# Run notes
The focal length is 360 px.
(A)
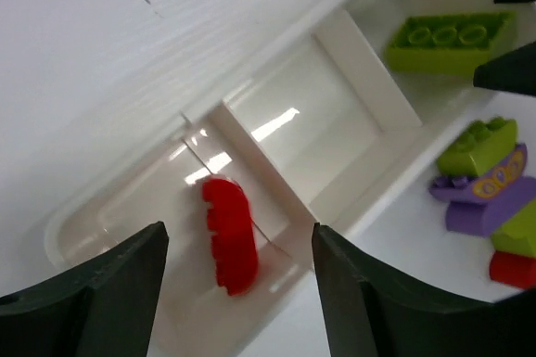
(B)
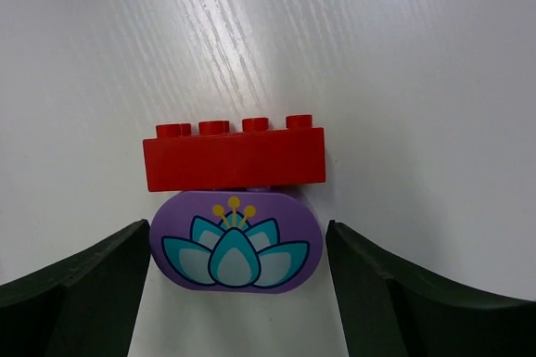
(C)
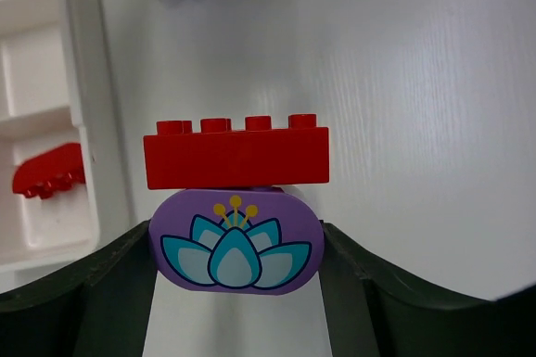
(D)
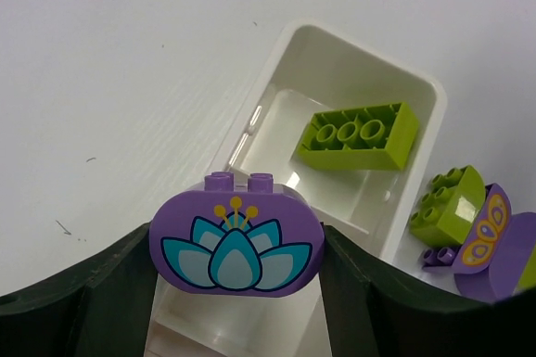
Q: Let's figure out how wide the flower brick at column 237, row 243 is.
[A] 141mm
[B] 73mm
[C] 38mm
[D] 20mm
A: [C] 38mm
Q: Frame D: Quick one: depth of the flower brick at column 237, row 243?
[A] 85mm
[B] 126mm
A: [B] 126mm
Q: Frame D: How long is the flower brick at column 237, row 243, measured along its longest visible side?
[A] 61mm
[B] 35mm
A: [A] 61mm
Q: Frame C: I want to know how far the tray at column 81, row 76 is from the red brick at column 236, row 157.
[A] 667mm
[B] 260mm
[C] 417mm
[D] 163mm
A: [D] 163mm
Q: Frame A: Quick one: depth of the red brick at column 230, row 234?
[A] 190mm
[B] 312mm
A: [A] 190mm
